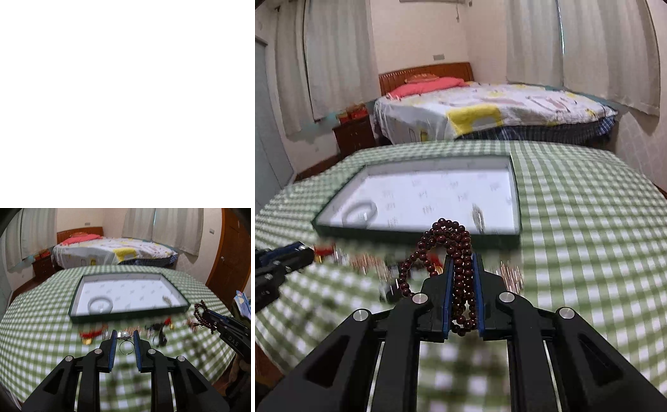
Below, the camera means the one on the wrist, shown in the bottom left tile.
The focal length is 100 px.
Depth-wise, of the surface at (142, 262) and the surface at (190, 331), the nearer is the surface at (190, 331).
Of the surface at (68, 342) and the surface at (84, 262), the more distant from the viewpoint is the surface at (84, 262).
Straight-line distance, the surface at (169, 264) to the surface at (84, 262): 127.9 cm.
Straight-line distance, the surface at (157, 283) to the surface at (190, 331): 24.1 cm.
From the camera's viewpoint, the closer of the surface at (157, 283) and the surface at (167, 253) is the surface at (157, 283).
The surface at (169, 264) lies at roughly 135.1 cm from the camera.
